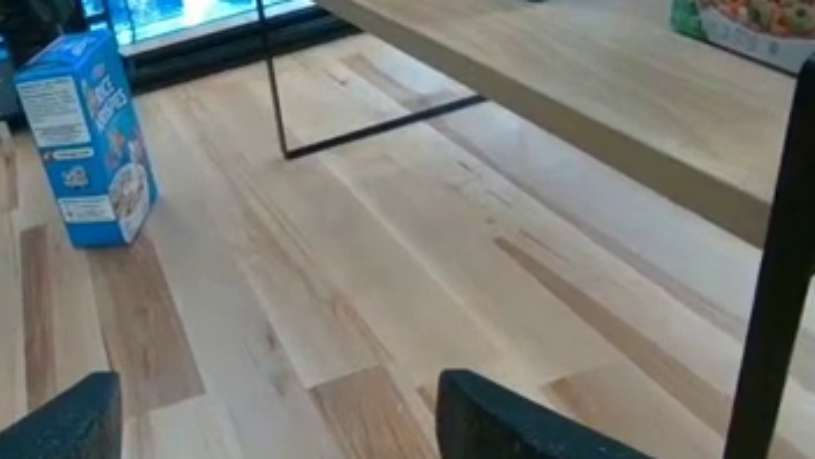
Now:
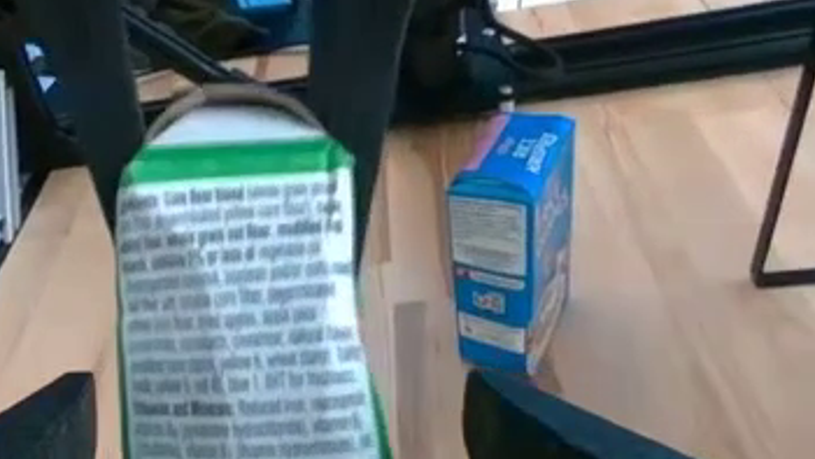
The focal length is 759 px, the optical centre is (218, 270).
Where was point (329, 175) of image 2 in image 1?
moved
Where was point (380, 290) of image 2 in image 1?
[9, 226]
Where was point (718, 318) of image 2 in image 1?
[262, 181]
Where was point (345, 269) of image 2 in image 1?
moved
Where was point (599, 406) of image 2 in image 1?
[180, 248]
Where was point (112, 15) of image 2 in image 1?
moved
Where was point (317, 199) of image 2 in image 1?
moved
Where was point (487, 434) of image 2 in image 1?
on the gripper
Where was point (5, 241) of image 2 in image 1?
out of view
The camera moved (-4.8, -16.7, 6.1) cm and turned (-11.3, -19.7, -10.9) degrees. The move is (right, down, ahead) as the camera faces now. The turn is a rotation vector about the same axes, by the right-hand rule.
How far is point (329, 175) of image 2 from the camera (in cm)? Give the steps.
Match in image 1: it moved, so can't triangulate
Depth ≈ 10.3 cm
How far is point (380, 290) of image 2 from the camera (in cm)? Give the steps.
Match in image 1: (9, 226)
Lens distortion: small
With the camera's turn undone = (9, 226) rotated by (11.3, 19.7, 10.9) degrees = (298, 61)
Disparity in y = 61 − 290 = -229 px
Pixels from centre = 61 − 270 = -209 px
Depth = (focal length × move down − pixels from centre × move ahead) ÷ disparity = (759 × (-16.7) − (-209) × 6.1) ÷ (-229) = (-12675.3 − (-1274.9)) ÷ (-229) = -11400.4 ÷ (-229) = 49.8 cm
